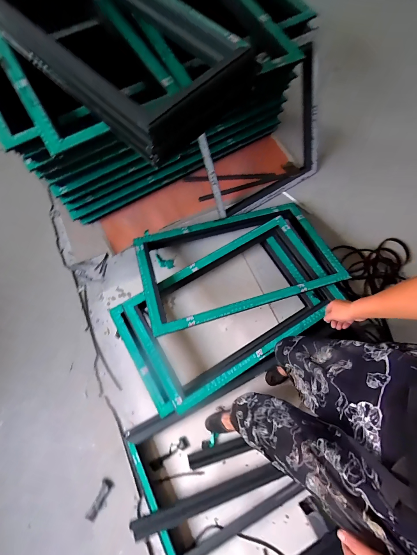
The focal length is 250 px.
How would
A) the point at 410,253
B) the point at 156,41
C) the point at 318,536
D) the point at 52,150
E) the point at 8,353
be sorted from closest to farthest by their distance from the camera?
the point at 52,150
the point at 156,41
the point at 318,536
the point at 8,353
the point at 410,253

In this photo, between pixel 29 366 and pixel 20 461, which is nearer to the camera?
pixel 20 461

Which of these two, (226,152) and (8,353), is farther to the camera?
(226,152)

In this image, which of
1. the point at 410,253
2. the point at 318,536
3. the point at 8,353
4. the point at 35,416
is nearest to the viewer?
the point at 318,536

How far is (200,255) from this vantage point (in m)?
1.592

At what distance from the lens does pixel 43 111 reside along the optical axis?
2.647 feet

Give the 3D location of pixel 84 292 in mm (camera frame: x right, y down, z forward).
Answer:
(-700, 87, 1399)

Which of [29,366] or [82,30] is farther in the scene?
[29,366]

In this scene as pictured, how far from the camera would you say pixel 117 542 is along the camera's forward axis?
41.95 inches

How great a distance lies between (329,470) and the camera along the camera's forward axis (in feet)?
1.716

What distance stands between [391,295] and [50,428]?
1.448 m

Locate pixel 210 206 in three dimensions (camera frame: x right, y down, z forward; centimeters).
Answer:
(1.3, -43.9, 152.3)

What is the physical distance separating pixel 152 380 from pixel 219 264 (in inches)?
27.82

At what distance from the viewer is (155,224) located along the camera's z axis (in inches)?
59.66

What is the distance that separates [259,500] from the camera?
3.664ft

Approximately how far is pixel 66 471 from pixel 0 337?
2.487 feet

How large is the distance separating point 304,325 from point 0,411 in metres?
1.523

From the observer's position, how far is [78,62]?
700 mm

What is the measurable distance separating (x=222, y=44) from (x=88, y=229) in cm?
113.8

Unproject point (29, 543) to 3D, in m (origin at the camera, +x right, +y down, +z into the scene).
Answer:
(-0.746, 1.108, 1.032)

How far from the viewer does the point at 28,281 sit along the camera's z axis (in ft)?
4.621

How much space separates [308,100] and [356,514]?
186.1cm

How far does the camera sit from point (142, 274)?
1249 mm
